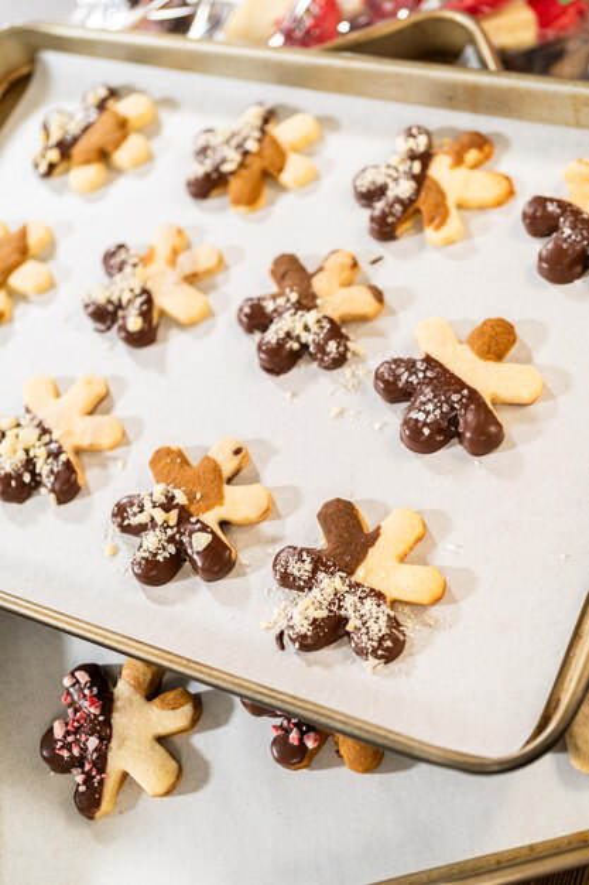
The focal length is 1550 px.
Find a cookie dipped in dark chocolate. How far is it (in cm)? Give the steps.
Location: (82, 735)
Endpoints: (79, 812), (86, 665)
Size in the image = √((86 − 79)² + (812 − 665)²) = 147 px
Real size ≈ 6.8 cm
Distance from the camera = focal length × real size ÷ size in the image = 1550 × 6.8 ÷ 147 = 71.7 cm
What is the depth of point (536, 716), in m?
0.630
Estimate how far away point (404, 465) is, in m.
0.711
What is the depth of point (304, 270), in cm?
77.9
